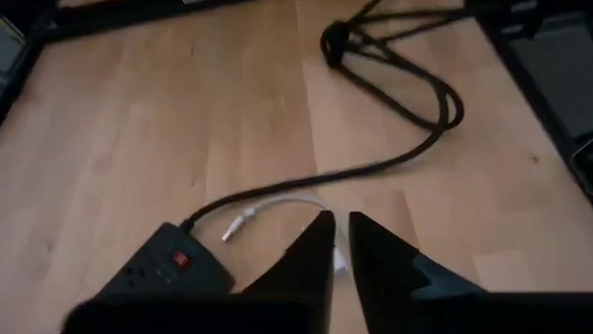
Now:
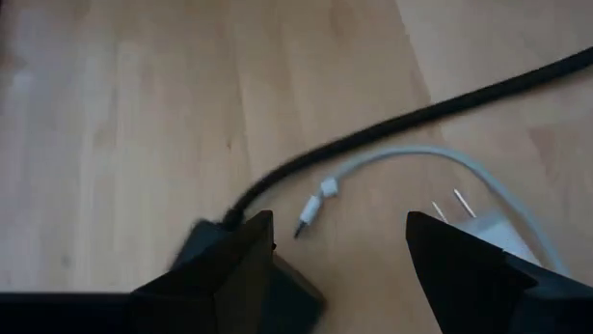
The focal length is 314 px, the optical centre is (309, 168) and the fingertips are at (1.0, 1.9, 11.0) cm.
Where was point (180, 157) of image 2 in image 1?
[157, 184]
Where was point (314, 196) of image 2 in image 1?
[240, 216]
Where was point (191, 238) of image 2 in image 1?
[157, 233]
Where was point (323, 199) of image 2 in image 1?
[244, 219]
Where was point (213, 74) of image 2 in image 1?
[191, 134]
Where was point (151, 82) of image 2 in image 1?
[147, 131]
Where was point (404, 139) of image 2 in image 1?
[298, 192]
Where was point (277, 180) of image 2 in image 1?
[219, 206]
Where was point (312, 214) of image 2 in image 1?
[236, 227]
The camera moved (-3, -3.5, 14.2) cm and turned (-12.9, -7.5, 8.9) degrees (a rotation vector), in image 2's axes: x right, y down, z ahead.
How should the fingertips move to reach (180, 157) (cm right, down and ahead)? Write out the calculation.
Same point in image 1: (157, 184)
Lens distortion: small
Corrected for the turn = (157, 184) rotated by (12.9, 7.5, -8.9) degrees = (203, 133)
Parallax in y = 133 − 157 = -24 px
Pixels from centre = 133 − 168 = -35 px
Depth = (focal length × move down − pixels from centre × move ahead) / parallax = (314 × (-3.5) − (-35) × 14.2) / (-24) = (-1099 − (-497)) / (-24) = -602 / (-24) = 25.1 cm
Right of the camera = (x − centre x) × depth / focal length = (180 − 309) × 25.1 / 314 = -10.3 cm
Down from the camera = (y − centre y) × depth / focal length = (157 − 168) × 25.1 / 314 = -0.9 cm
From the fingertips = (right, down, depth) − fingertips = (-10.3, -0.9, 25.1) − (1.0, 1.9, 11.0) = (-11.3, -2.8, 14.1) cm
Would closing now pinch that exact spot? no
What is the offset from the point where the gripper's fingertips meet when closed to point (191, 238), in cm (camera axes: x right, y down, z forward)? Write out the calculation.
Same point in image 1: (157, 233)
Lens distortion: small
Corrected for the turn = (157, 233) rotated by (12.9, 7.5, -8.9) degrees = (214, 178)
Parallax in y = 178 − 238 = -60 px
Pixels from centre = 178 − 168 = 10 px
Depth = (focal length × move down − pixels from centre × move ahead) / parallax = (314 × (-3.5) − 10 × 14.2) / (-60) = (-1099 − 142) / (-60) = -1241 / (-60) = 20.7 cm
Right of the camera = (x − centre x) × depth / focal length = (191 − 309) × 20.7 / 314 = -7.8 cm
Down from the camera = (y − centre y) × depth / focal length = (238 − 168) × 20.7 / 314 = 4.6 cm
From the fingertips = (right, down, depth) − fingertips = (-7.8, 4.6, 20.7) − (1.0, 1.9, 11.0) = (-8.8, 2.7, 9.7) cm
Would closing now pinch that exact spot? no
